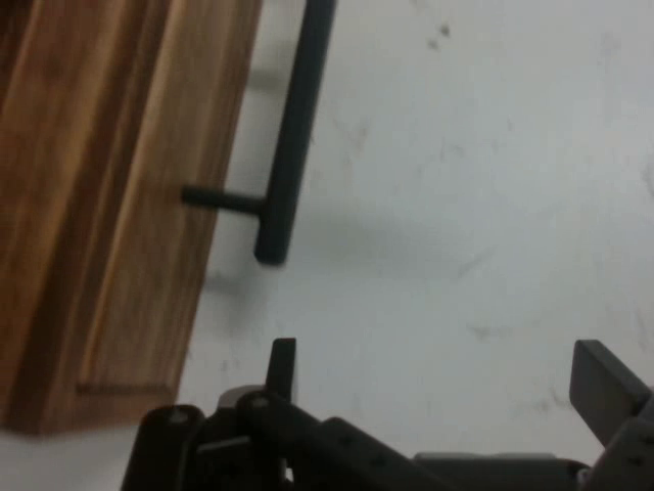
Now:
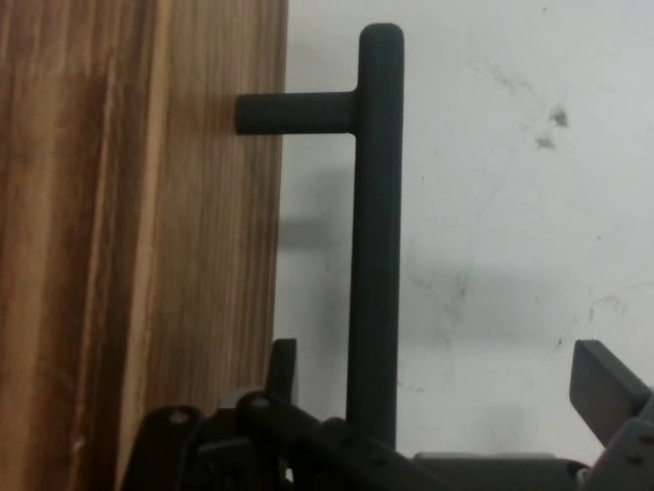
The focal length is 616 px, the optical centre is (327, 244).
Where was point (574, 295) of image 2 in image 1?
[433, 142]
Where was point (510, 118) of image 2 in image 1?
[413, 27]
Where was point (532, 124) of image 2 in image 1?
[426, 33]
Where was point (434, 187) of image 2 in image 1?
[356, 64]
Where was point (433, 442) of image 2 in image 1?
[327, 221]
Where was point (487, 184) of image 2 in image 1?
[391, 67]
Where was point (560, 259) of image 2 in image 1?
[428, 119]
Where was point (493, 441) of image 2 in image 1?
[365, 225]
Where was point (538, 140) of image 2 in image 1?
[428, 44]
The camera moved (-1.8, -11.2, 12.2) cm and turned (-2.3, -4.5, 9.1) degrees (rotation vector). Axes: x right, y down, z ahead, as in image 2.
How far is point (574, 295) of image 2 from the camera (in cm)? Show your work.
Match in image 1: (433, 142)
Lens distortion: small
Without the rotation = (433, 142) rotated by (2.3, 4.5, -9.1) degrees = (464, 95)
Disparity in y = 95 - 295 = -200 px
Pixels from centre = 95 - 244 = -149 px
Depth = (focal length * move down - pixels from centre * move ahead) / disparity = (616 * (-11.2) - (-149) * 12.2) / (-200) = (-6899.2 - (-1817.8)) / (-200) = -5081.4 / (-200) = 25.4 cm
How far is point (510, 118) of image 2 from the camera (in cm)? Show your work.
Match in image 1: (413, 27)
Lens distortion: small
Without the rotation = (413, 27) rotated by (2.3, 4.5, -9.1) degrees = (426, -19)
Disparity in y = -19 - 118 = -137 px
Pixels from centre = -19 - 244 = -263 px
Depth = (focal length * move down - pixels from centre * move ahead) / disparity = (616 * (-11.2) - (-263) * 12.2) / (-137) = (-6899.2 - (-3208.6)) / (-137) = -3690.6 / (-137) = 26.9 cm
